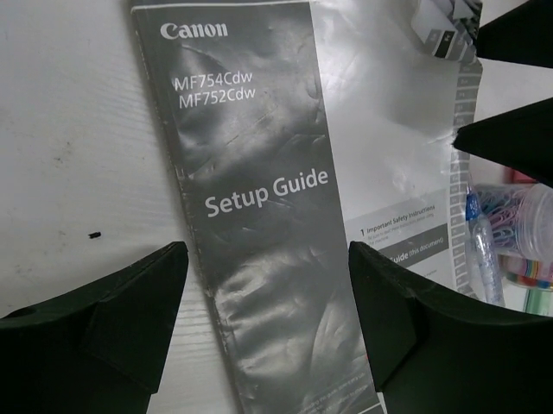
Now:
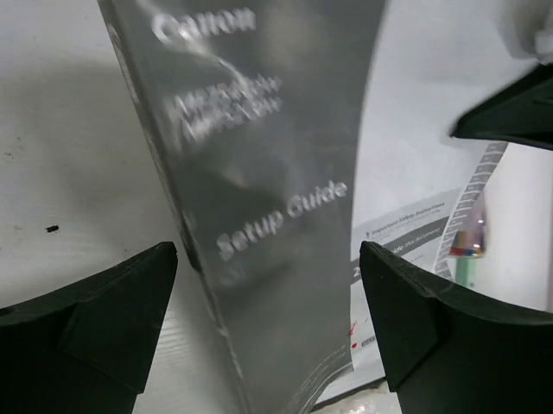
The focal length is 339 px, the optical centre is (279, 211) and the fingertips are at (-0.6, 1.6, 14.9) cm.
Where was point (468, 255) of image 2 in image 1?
[543, 287]
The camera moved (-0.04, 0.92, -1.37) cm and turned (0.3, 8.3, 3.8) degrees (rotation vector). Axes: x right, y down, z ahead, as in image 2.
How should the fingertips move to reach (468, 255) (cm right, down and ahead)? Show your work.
Same point in image 1: (543, 287)
Lens distortion: small
Corrected for the turn = (543, 287) rotated by (-0.3, -8.3, -3.8) degrees = (476, 267)
Disparity in y = 267 - 255 = 12 px
Pixels from centre = 267 - 211 = 56 px
Depth = (focal length · move down - pixels from centre · move ahead) / disparity = (339 · 0.92 - 56 · (-1.37)) / 12 = (311.88 - (-76.72)) / 12 = 388.6 / 12 = 32.4 cm
Right of the camera ≈ 18.3 cm
Down from the camera ≈ 4.2 cm
Offset = (right, down, depth) - fingertips = (18.3, 4.2, 32.4) - (-0.6, 1.6, 14.9) = (18.9, 2.6, 17.5) cm
Is that point where the fingertips would close? no
